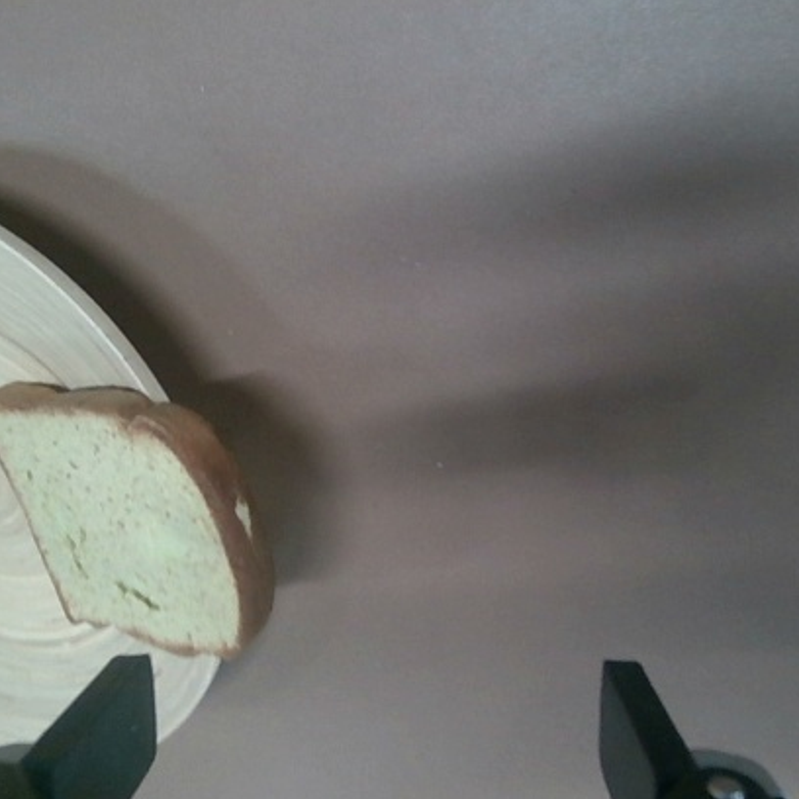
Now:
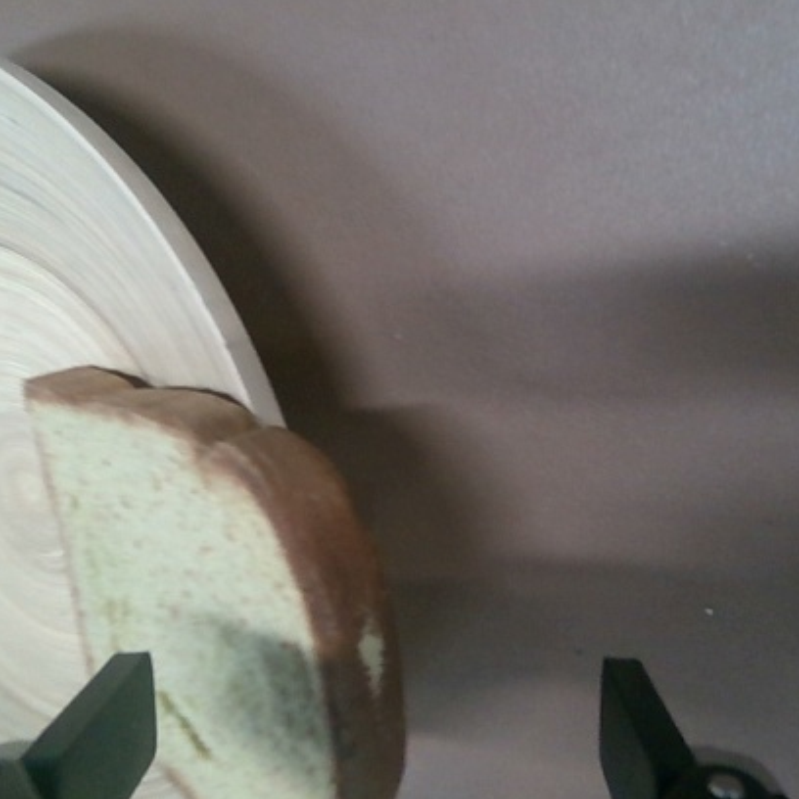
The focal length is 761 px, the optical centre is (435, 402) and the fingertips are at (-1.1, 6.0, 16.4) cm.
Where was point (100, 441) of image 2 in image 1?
[48, 430]
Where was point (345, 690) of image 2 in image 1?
[233, 535]
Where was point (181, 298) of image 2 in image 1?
[83, 328]
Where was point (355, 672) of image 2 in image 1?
[236, 524]
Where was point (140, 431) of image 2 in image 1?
[79, 419]
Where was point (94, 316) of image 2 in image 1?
[15, 347]
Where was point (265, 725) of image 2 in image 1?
[191, 572]
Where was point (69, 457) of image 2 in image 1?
[22, 445]
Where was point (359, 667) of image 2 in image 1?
[238, 521]
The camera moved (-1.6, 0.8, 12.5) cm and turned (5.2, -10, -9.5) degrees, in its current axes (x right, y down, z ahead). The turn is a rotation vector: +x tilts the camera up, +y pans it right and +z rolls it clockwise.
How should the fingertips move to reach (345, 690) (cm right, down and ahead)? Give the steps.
In image 1: (233, 535)
Lens distortion: small
Without the rotation = (233, 535) rotated by (-5.2, 10, 9.5) degrees = (343, 578)
Parallax in y = 578 - 690 = -112 px
Pixels from centre = 578 - 402 = 176 px
Depth = (focal length × move down - pixels from centre × move ahead) / parallax = (761 × 0.8 - 176 × 12.5) / (-112) = (608.8 - 2200) / (-112) = -1591.2 / (-112) = 14.2 cm
Right of the camera = (x - centre x) × depth / focal length = (345 - 435) × 14.2 / 761 = -1.7 cm
Down from the camera = (y - centre y) × depth / focal length = (690 - 402) × 14.2 / 761 = 5.4 cm
Offset = (right, down, depth) - fingertips = (-1.7, 5.4, 14.2) - (-1.1, 6.0, 16.4) = (-0.6, -0.6, -2.2) cm
Would the fingertips close on that exact spot? yes
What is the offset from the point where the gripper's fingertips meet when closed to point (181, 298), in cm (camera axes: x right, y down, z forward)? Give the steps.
In image 1: (83, 328)
Lens distortion: small
Without the rotation = (83, 328) rotated by (-5.2, 10, 9.5) degrees = (245, 357)
Parallax in x = 245 - 181 = 64 px
Pixels from centre = 245 - 435 = -190 px
Depth = (focal length × move right - pixels from centre × move ahead) / parallax = (761 × (-1.6) - (-190) × 12.5) / 64 = (-1217.6 - (-2375)) / 64 = 1157.4 / 64 = 18.1 cm
Right of the camera = (x - centre x) × depth / focal length = (181 - 435) × 18.1 / 761 = -6.0 cm
Down from the camera = (y - centre y) × depth / focal length = (298 - 402) × 18.1 / 761 = -2.5 cm
Offset = (right, down, depth) - fingertips = (-6.0, -2.5, 18.1) - (-1.1, 6.0, 16.4) = (-4.9, -8.5, 1.7) cm
Would the fingertips close on that exact spot? no
